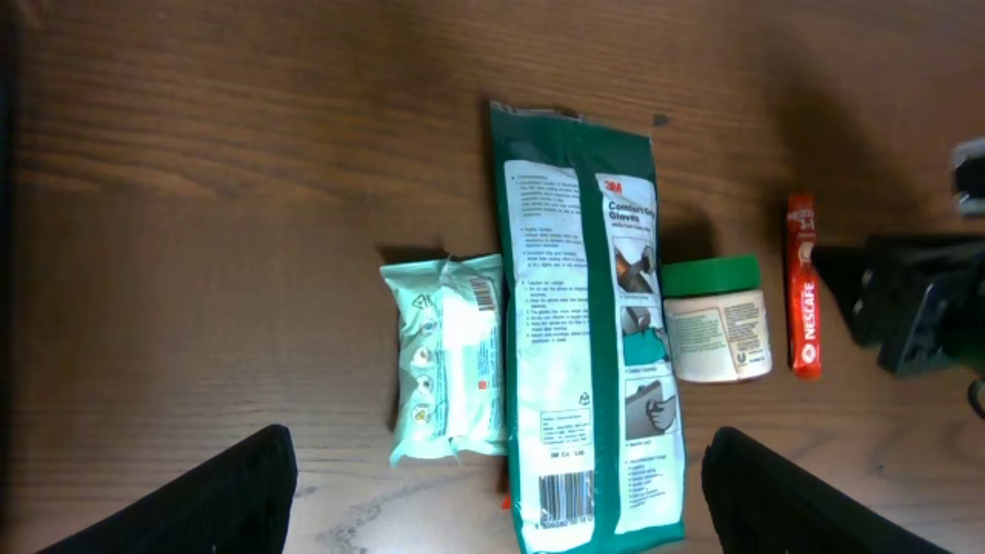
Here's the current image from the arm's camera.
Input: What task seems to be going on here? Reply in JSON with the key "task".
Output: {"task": "picking up or arranging packaged items on a wooden table"}
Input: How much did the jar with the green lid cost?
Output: The photo can't tell me that.
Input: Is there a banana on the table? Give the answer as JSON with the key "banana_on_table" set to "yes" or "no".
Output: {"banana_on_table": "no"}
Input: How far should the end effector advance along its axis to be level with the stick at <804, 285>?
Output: 287 mm
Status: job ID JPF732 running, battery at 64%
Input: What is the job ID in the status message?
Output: JPF732
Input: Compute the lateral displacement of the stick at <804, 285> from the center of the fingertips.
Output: 248 mm right
